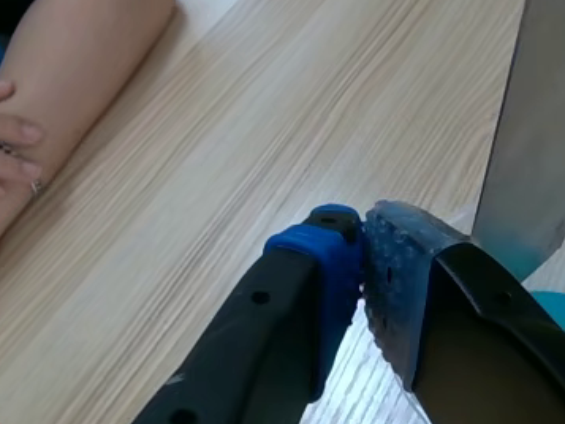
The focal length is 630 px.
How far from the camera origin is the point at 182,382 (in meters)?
0.075

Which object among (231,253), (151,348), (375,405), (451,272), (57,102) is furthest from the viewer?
(57,102)

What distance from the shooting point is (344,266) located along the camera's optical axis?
0.112m

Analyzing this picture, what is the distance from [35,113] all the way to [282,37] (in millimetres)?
177

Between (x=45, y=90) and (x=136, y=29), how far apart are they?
3.63 inches

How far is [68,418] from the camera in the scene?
30.4 cm

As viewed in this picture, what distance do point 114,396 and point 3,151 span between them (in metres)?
0.176

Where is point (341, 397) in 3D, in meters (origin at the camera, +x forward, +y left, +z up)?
(0.267, -0.025, -0.080)

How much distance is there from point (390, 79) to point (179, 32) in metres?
0.195

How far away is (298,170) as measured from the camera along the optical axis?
1.188 feet

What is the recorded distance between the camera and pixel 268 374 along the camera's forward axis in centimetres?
8.0

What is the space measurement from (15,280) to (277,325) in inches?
12.99

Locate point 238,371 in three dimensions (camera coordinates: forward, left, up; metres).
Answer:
(0.076, 0.005, -0.019)

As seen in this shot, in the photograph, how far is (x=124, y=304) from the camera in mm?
338

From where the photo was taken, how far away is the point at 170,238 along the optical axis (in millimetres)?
358

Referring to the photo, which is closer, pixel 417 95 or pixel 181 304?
pixel 181 304

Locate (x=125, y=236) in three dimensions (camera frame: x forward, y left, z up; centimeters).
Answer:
(37.0, 9.1, -1.4)

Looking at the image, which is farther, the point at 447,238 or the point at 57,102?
the point at 57,102

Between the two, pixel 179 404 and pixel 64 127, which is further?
pixel 64 127

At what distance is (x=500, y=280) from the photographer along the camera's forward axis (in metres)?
0.091

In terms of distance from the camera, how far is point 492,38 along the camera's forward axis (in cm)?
38.5

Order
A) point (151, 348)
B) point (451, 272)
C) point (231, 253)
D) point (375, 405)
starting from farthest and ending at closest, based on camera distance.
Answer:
point (231, 253) → point (151, 348) → point (375, 405) → point (451, 272)

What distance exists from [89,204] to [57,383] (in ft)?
0.397
